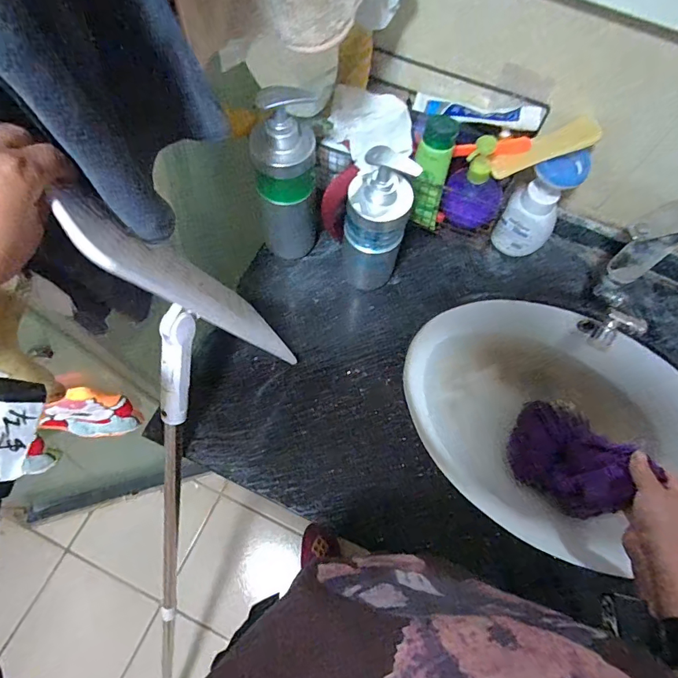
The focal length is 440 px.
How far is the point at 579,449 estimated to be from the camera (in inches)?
24.90

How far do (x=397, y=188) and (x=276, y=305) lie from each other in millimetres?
240

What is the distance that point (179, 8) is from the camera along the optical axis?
314 millimetres

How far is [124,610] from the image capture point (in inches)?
51.02

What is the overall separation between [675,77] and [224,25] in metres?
0.46

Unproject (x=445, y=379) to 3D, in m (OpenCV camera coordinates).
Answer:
(0.174, 0.066, 0.723)

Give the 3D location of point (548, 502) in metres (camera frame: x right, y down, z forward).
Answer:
(0.307, 0.239, 0.649)

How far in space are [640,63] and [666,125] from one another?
0.334 feet

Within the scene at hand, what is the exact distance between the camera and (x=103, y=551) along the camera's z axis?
1290mm

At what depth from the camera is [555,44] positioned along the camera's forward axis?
49.2 cm

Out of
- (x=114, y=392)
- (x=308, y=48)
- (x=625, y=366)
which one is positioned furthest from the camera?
(x=625, y=366)

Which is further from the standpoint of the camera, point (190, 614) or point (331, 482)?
point (190, 614)

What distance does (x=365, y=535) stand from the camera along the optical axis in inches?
20.90

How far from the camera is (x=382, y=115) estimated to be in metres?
0.56

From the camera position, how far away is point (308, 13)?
35.7 centimetres

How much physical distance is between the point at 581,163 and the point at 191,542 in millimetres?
1216

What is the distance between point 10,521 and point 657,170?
5.316 ft

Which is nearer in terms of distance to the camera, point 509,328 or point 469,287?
point 469,287

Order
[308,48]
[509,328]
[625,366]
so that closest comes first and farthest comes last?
1. [308,48]
2. [625,366]
3. [509,328]

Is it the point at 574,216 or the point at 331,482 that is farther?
the point at 574,216

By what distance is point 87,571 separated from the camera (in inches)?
50.10

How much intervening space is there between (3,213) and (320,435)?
424 mm

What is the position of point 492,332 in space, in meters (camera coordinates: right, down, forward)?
(0.297, -0.013, 0.857)
